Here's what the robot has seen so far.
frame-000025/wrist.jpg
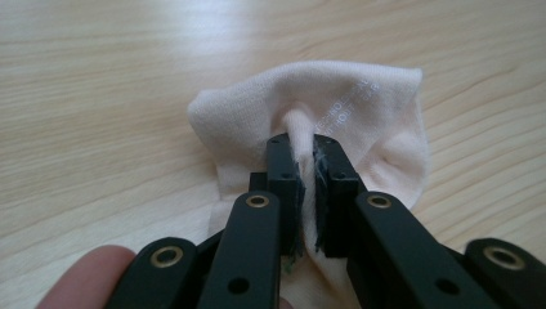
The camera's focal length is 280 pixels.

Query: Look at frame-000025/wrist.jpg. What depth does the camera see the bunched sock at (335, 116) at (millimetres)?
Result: approx. 96 mm
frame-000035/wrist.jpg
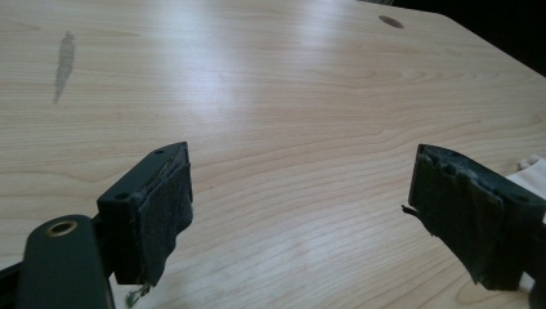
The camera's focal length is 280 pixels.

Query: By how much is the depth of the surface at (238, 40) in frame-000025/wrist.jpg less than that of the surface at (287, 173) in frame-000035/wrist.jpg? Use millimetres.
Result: 28 mm
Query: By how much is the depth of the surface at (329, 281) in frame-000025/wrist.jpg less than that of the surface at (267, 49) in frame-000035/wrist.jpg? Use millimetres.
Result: 212 mm
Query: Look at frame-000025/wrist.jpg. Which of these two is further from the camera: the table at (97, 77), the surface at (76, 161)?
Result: the table at (97, 77)
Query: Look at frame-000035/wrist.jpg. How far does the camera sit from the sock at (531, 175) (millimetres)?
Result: approx. 259 mm
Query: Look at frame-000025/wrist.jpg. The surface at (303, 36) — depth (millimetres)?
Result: approx. 166 mm
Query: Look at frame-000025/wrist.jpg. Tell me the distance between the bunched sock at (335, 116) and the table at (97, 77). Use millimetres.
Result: approx. 112 mm
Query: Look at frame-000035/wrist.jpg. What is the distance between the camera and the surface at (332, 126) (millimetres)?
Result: approx. 233 mm
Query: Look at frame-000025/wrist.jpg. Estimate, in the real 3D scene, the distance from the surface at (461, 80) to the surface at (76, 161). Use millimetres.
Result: approx. 205 mm
